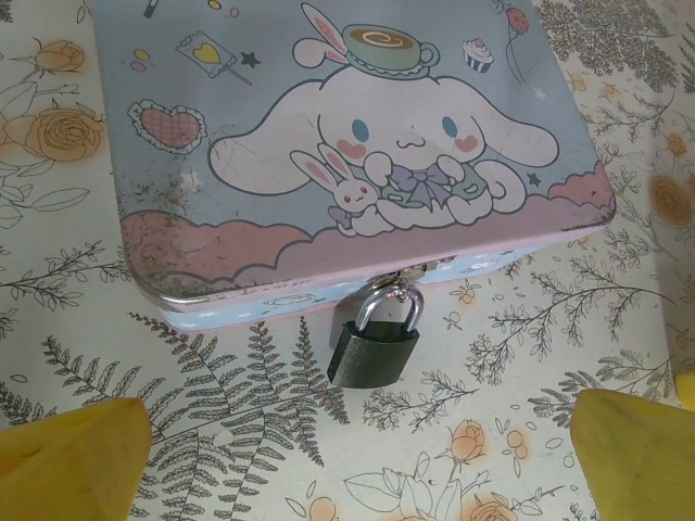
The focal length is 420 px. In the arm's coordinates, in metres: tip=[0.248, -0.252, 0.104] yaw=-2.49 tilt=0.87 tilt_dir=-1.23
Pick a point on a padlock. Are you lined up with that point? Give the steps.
Padlock: at (373, 352)
Going straight down, the gripper lands at: (283, 419)
Offset right in the image ≈ 0.029 m
Offset up in the image ≈ 0.025 m
Image right, in the arm's axes = (cos(yaw), sin(yaw)) = (cos(-2.49), sin(-2.49)) = (-0.795, -0.606)
Image up, in the arm's axes = (-sin(yaw), cos(yaw)) = (0.606, -0.795)
Move = offset right × image right + offset up × image up = 0.029 × (-0.795, -0.606) + 0.025 × (0.606, -0.795) = (-0.008, -0.037) m
New position = tip + move = (0.248, -0.252) + (-0.008, -0.037) = (0.240, -0.289) m
Length of the move = √((-0.008)² + (-0.037)²) = 0.038 m
Lined up (within 0.02 m)? 0.038 ≥ 0.02, so no
